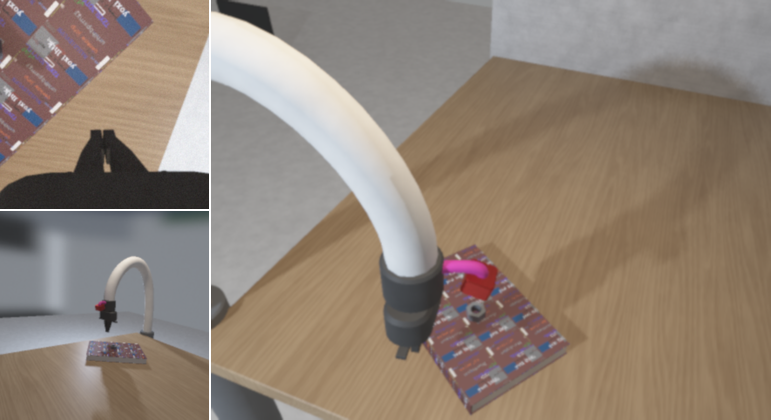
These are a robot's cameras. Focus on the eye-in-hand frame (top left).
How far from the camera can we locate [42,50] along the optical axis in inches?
5.89

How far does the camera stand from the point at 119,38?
0.152 meters

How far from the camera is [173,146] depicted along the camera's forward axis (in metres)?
1.189

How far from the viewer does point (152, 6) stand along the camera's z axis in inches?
6.53

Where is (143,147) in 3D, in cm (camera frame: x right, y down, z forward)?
(4.3, 4.9, 22.0)

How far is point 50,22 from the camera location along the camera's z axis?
142 mm

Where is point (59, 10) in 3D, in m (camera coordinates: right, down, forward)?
(-0.036, -0.075, 0.139)

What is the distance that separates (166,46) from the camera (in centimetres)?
18.0

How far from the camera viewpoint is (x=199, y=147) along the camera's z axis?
1204mm

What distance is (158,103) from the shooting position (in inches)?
7.94

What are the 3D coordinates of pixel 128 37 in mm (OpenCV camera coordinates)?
(19, -55, 152)

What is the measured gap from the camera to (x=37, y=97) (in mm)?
164
